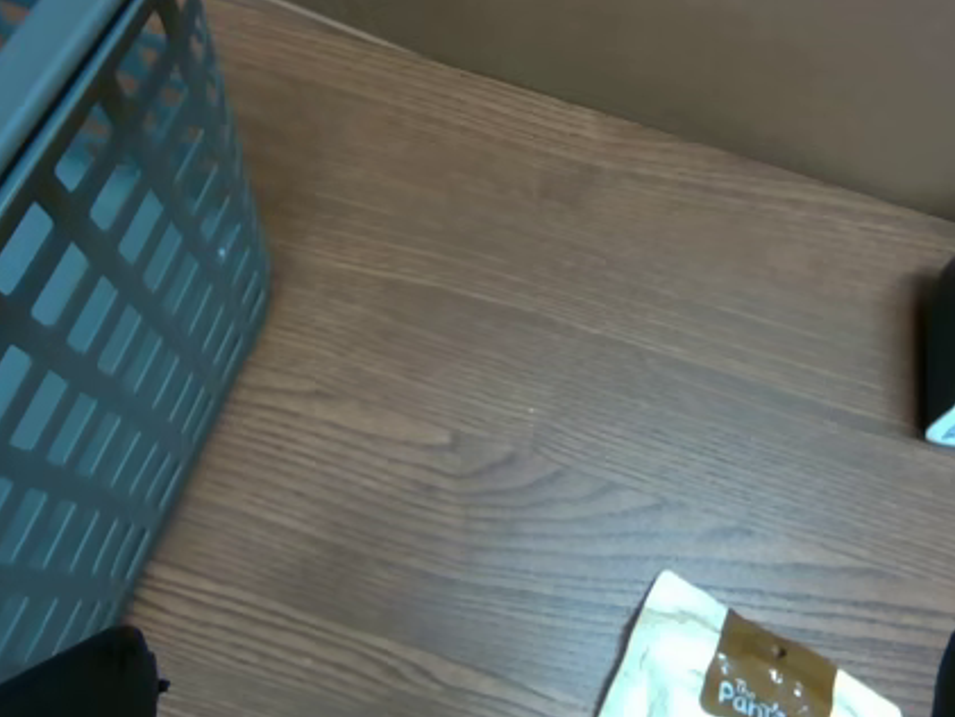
Identify whether the basket @ (37, 248) is left or right of the gripper in the image.
=> left
What's the end-effector-frame vertical offset between the gripper's line and the basket @ (37, 248)?
=> 0.8 inches up
